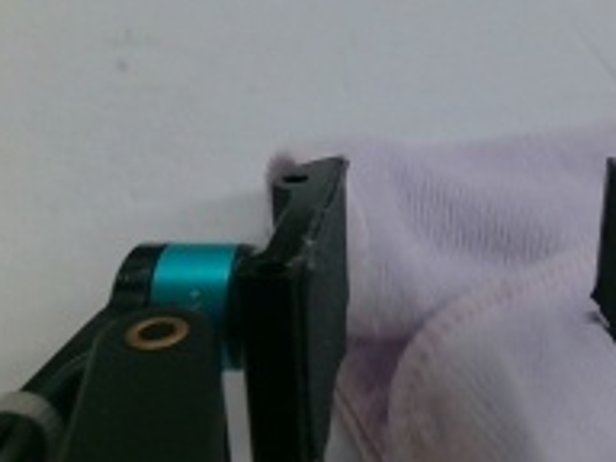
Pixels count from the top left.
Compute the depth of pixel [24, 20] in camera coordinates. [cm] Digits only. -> 18
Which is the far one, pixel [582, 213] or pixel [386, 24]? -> pixel [386, 24]
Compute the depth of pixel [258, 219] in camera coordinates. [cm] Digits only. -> 16
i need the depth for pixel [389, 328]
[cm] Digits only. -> 14
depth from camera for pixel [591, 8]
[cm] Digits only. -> 23
